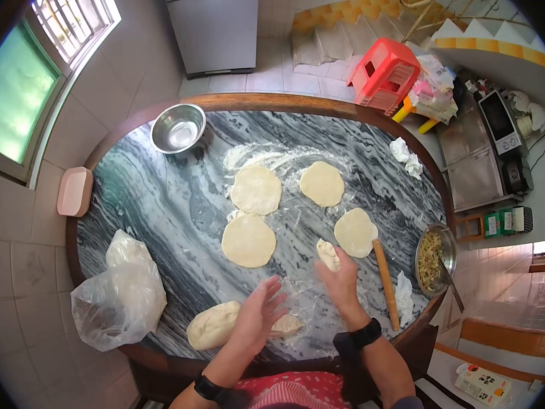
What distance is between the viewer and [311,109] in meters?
0.574

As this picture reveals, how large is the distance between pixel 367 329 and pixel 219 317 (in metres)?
0.299

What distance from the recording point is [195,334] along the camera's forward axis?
0.376 metres

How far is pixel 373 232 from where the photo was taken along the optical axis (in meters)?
0.508

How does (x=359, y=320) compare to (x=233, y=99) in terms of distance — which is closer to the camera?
(x=359, y=320)

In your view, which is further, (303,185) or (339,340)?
(303,185)

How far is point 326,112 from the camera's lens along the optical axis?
1.902 ft

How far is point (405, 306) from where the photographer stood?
0.459 metres

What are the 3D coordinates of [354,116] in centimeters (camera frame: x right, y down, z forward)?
(25.8, -28.4, 59.2)

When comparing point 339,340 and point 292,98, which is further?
point 292,98

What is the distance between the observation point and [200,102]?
1.813ft

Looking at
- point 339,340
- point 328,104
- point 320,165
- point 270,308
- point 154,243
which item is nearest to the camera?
point 339,340

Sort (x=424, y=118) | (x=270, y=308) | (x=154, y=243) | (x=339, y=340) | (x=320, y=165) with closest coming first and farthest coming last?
(x=339, y=340)
(x=270, y=308)
(x=154, y=243)
(x=320, y=165)
(x=424, y=118)

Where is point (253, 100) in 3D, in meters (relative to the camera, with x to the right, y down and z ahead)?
(-0.056, -0.305, 0.558)

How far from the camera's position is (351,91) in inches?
66.00

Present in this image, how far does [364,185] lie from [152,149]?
1.966 feet

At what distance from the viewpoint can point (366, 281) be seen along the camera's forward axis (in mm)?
482

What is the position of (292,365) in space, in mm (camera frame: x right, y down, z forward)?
(50, 412, 421)

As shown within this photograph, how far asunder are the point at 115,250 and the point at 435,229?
0.899 m

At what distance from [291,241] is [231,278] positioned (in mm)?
164

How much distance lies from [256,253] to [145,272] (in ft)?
0.859

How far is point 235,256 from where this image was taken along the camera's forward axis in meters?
0.462

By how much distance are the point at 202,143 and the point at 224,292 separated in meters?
0.377
